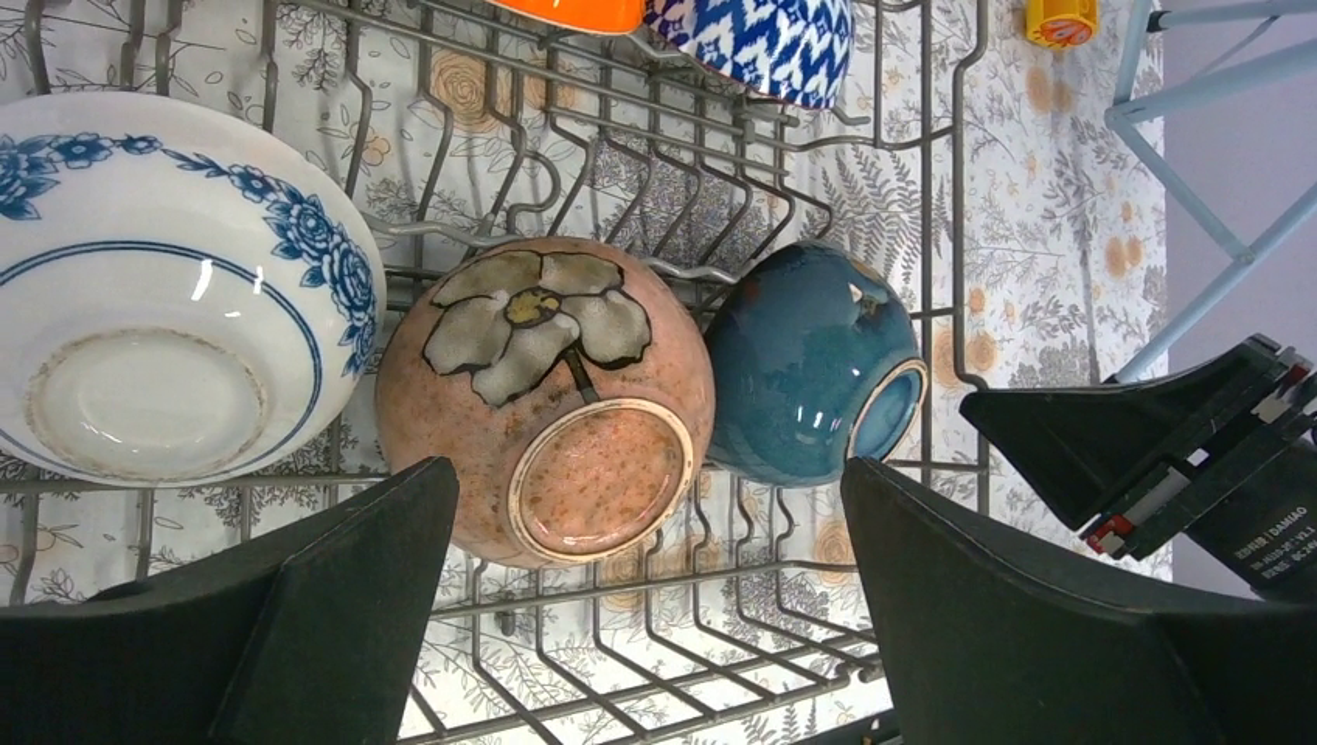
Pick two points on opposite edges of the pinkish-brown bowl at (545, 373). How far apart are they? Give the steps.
Real span: about 11.3 cm
Opposite edges: (446, 278), (655, 528)
Apparent span = sqrt((655 - 446)^2 + (528 - 278)^2) = 326 px
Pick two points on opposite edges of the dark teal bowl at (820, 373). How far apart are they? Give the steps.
Real span: about 10.7 cm
Opposite edges: (813, 242), (819, 483)
Apparent span = sqrt((819 - 813)^2 + (483 - 242)^2) = 241 px
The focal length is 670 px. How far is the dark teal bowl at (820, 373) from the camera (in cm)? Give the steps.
Distance from the camera = focal length * real span / apparent span = 670 * 10.7 / 241 = 29.7 cm
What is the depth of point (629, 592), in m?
0.325
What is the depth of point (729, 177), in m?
0.359
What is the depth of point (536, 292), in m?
0.213
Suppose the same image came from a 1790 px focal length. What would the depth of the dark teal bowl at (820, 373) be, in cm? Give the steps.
Distance from the camera = focal length * real span / apparent span = 1790 * 10.7 / 241 = 79.5 cm
